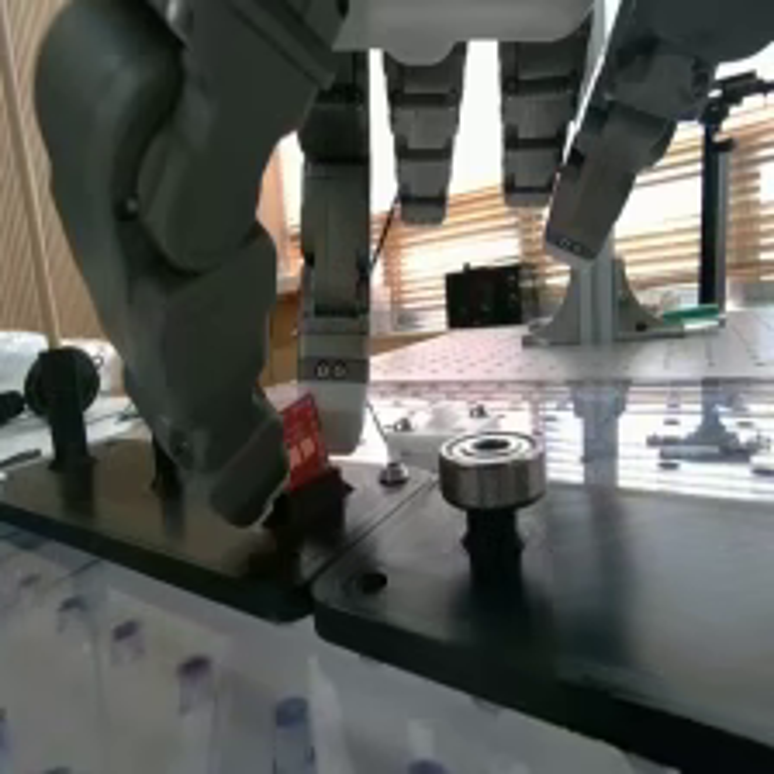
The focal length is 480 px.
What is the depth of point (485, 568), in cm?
9.7
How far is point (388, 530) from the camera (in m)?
0.119
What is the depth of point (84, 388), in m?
0.819
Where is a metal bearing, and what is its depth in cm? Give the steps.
Position in the image: (482, 471)
Edges: (440, 471), (544, 471)
Apparent size = 544 − 440 = 104 px
Physical size ≈ 2.2 cm
Distance = focal length × physical size / apparent size = 480 × 2.2 / 104 = 10.2 cm
